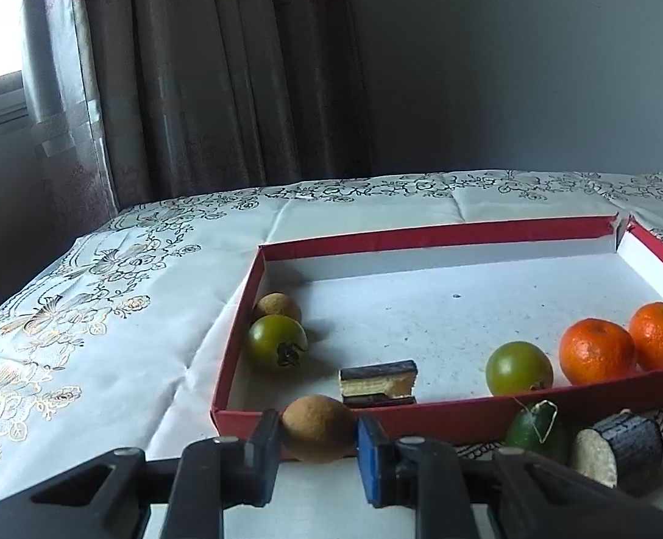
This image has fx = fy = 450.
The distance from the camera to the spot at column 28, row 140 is 67.3 centimeters.
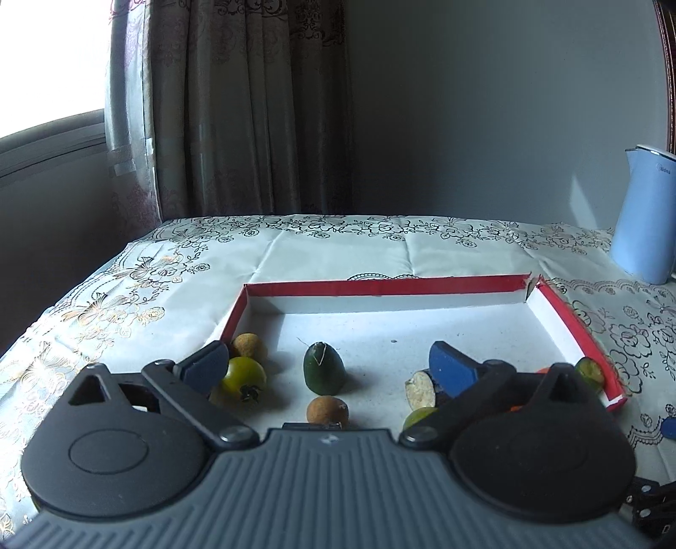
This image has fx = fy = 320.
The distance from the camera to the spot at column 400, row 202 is 121.2 centimeters.
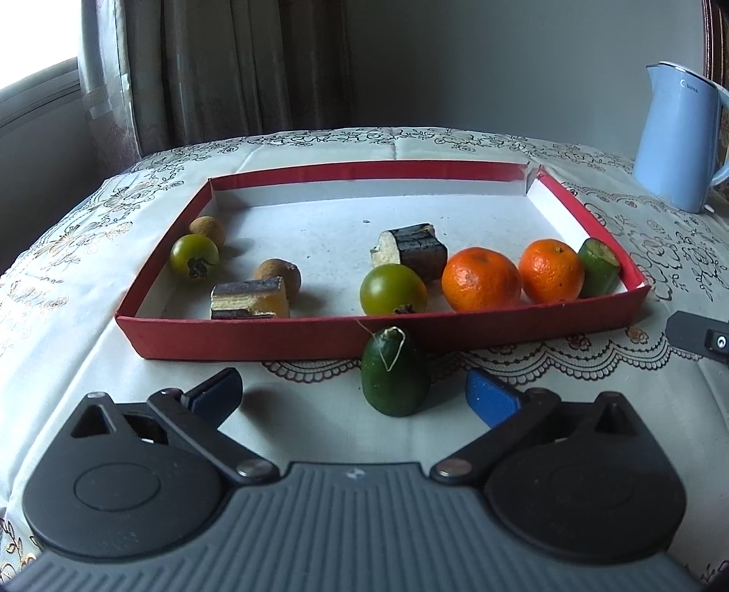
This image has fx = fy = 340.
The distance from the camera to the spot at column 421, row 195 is 30.1 centimeters.
